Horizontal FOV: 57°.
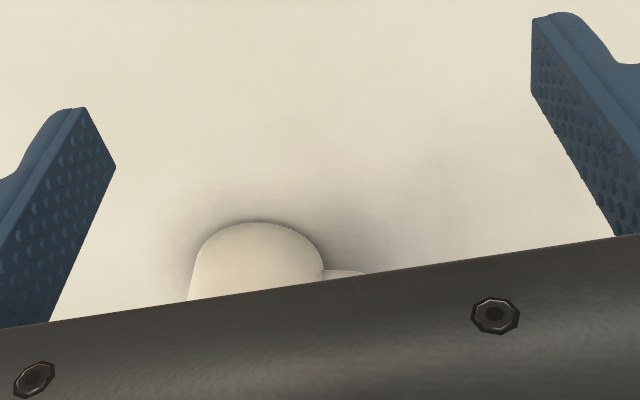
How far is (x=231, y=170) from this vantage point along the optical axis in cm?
35.1

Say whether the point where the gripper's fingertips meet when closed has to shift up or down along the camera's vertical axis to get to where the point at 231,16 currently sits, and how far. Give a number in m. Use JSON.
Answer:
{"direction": "up", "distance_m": 0.065}

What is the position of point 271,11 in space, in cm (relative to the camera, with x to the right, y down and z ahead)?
(-2.4, -9.3, 29.0)

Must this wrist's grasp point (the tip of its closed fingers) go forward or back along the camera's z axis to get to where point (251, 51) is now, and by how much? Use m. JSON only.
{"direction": "forward", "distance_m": 0.153}

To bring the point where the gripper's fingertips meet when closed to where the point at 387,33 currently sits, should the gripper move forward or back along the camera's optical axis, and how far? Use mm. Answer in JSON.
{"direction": "forward", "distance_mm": 148}

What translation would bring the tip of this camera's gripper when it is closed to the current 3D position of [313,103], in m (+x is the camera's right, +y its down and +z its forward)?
(0.000, -0.027, 0.173)

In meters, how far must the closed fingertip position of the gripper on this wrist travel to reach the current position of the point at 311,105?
0.176

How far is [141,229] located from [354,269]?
5.66 inches

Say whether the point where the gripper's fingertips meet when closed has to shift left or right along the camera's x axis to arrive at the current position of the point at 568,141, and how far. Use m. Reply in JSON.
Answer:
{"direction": "right", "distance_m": 0.056}

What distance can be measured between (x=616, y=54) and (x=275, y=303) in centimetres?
30.2

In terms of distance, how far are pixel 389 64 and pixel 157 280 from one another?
0.721 ft

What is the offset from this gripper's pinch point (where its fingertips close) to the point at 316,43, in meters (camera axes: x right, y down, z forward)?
(0.002, -0.054, 0.151)

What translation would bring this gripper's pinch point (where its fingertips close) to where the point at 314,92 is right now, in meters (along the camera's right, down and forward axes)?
(0.000, -0.032, 0.169)

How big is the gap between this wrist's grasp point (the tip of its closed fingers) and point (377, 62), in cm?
16.8

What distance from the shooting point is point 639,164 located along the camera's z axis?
9.2cm

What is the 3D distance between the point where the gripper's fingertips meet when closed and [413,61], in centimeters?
17.3

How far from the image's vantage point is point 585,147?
4.55 inches

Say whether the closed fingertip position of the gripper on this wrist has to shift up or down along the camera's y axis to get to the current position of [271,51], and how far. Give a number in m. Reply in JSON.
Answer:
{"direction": "up", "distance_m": 0.050}

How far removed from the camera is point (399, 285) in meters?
0.065

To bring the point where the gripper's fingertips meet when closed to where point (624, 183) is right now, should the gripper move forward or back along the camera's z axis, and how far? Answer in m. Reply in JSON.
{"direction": "back", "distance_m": 0.051}
